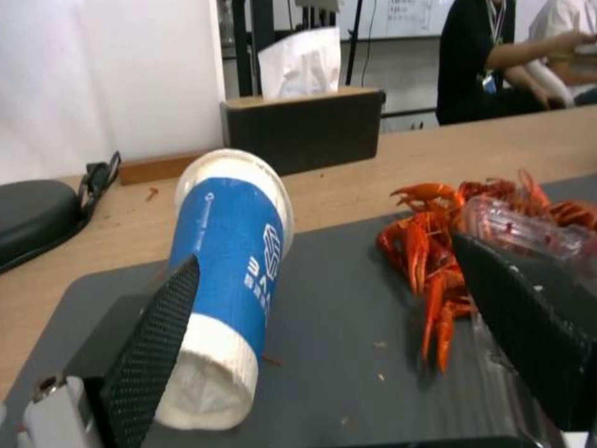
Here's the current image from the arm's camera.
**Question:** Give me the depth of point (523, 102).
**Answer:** 155.4 centimetres

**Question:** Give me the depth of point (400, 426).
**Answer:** 16.8 centimetres

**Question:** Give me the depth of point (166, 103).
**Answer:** 45.4 centimetres

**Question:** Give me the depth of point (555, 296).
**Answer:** 7.8 centimetres

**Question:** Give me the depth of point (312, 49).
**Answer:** 47.3 centimetres

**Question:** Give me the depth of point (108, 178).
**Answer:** 41.8 centimetres

